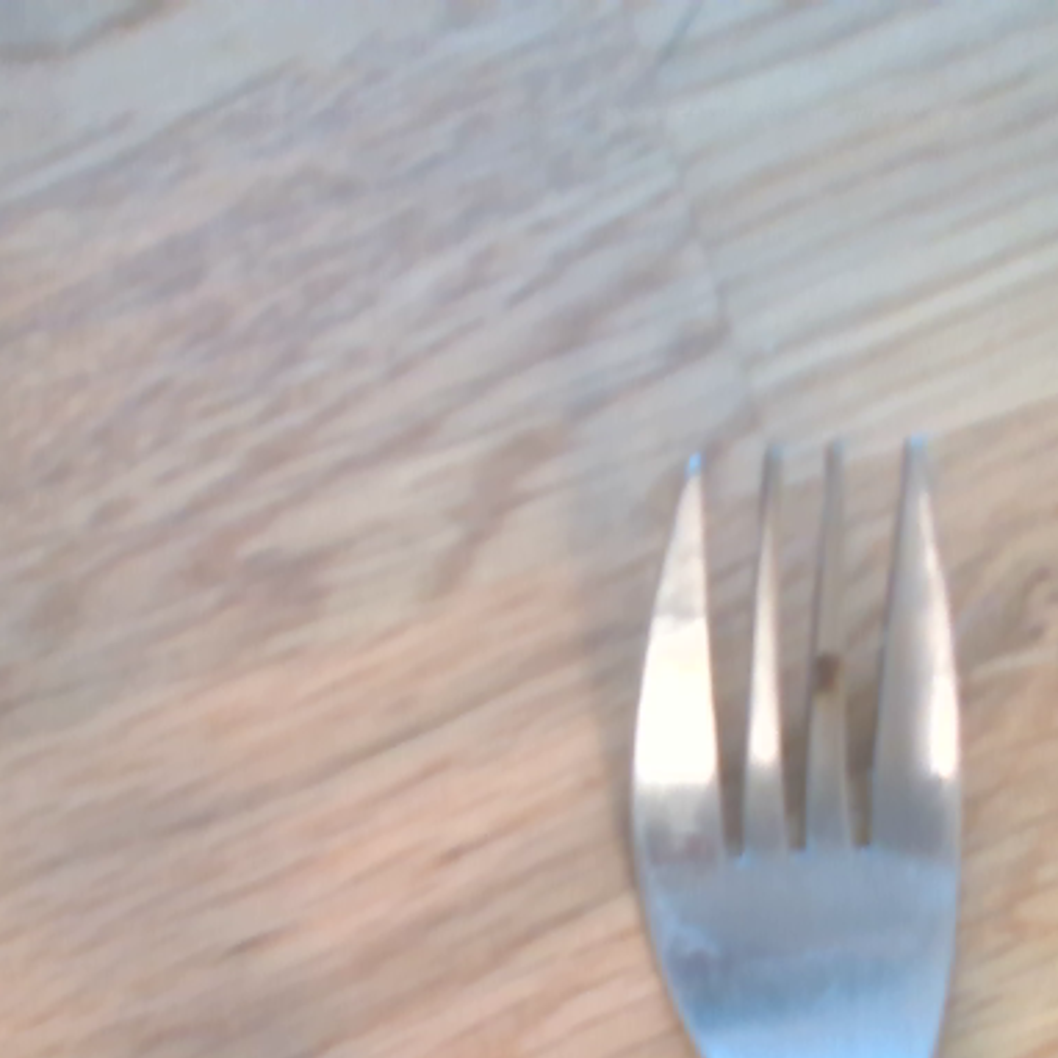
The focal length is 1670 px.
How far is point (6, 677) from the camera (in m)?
0.137
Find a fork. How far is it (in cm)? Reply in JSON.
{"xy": [801, 956], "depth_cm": 13.4}
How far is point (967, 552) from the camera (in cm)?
13.8
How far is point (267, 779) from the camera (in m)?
0.137
